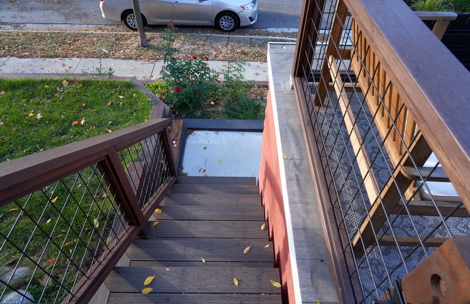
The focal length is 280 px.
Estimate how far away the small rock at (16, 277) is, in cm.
242.0
